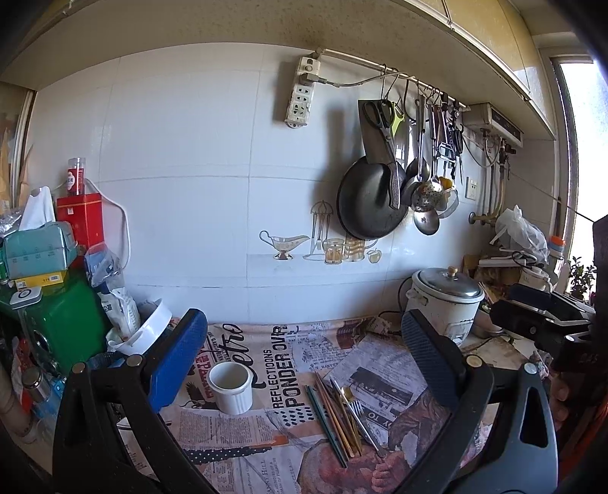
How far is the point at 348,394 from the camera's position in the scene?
1.497 ft

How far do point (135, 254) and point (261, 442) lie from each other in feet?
1.793

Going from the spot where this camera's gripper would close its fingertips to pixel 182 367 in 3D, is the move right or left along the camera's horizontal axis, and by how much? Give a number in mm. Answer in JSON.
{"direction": "left", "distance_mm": 52}

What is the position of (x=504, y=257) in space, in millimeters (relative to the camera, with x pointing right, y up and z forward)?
(806, -52, 684)

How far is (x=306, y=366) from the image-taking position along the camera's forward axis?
55.8cm

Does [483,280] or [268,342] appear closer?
[268,342]

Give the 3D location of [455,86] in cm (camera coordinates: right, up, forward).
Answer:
(46.6, 48.6, 48.1)

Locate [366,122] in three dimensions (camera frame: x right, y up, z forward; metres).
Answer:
(0.156, 0.305, 0.514)

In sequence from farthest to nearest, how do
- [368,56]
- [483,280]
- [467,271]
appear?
[467,271] → [483,280] → [368,56]

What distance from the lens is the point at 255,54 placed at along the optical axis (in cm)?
45.5

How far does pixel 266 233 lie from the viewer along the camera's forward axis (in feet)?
1.953

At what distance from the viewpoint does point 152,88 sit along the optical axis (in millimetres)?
408

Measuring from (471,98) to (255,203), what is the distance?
0.801 m

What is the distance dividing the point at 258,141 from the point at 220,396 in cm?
57.2

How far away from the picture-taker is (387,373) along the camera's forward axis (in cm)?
52.8

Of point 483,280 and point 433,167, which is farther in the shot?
point 483,280

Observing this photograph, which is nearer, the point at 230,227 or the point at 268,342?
the point at 230,227

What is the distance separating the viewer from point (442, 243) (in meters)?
0.771

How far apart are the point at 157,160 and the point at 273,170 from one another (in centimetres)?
30.0

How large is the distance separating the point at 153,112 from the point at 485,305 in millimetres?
1156

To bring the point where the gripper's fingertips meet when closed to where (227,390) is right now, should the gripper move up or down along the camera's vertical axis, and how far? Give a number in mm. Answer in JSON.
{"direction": "down", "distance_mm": 235}

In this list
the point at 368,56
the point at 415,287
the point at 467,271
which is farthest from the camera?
the point at 467,271

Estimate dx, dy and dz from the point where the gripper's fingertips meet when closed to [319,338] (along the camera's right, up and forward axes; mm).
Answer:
(48, -256, 557)

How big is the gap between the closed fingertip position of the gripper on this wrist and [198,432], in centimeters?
43.4

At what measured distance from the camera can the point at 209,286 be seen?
0.590 metres

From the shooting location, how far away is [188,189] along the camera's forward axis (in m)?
0.514

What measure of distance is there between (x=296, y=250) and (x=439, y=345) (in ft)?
1.830
